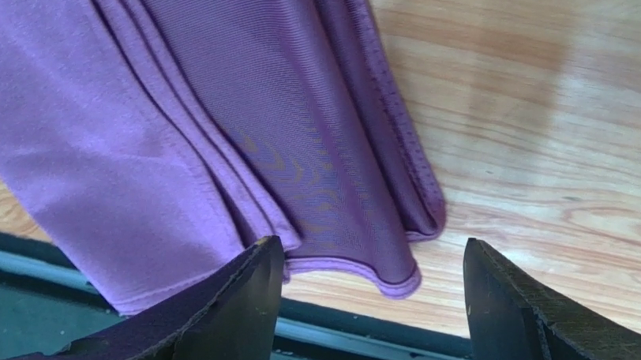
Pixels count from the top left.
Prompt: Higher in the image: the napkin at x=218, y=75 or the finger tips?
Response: The napkin at x=218, y=75.

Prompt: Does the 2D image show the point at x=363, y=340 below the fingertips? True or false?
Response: True.

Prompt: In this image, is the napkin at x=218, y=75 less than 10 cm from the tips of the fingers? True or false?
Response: True.

